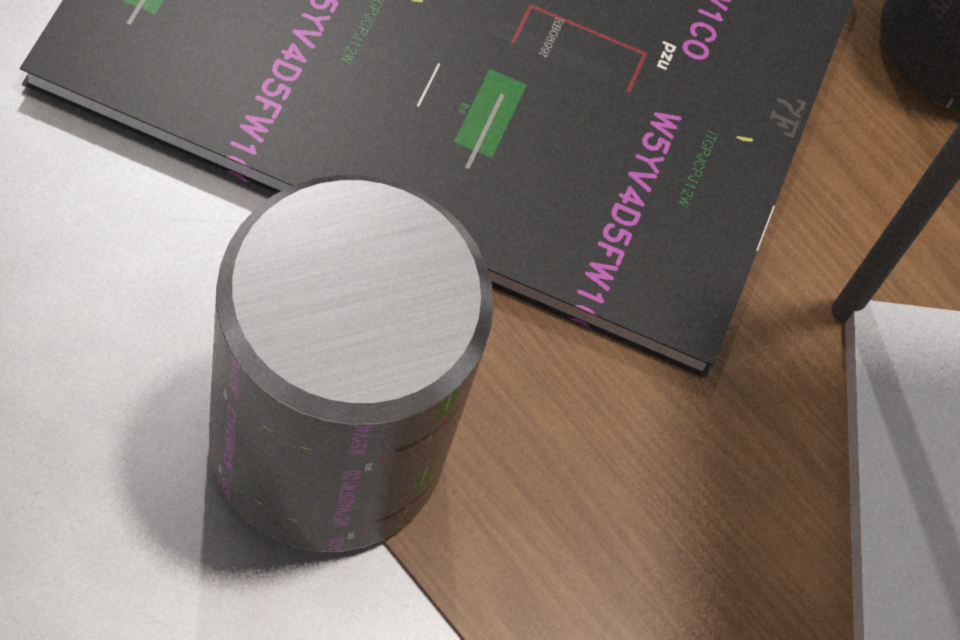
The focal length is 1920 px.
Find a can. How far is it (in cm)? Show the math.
Pixel: (343, 358)
Edges: (214, 320), (464, 404)
Size in the image = √((464 - 214)² + (404 - 320)²) = 264 px
True size ≈ 7.2 cm
Depth = focal length × true size / size in the image = 1920 × 7.2 / 264 = 52.4 cm
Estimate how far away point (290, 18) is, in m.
0.662
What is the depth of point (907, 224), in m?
0.592
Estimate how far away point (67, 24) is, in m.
0.648
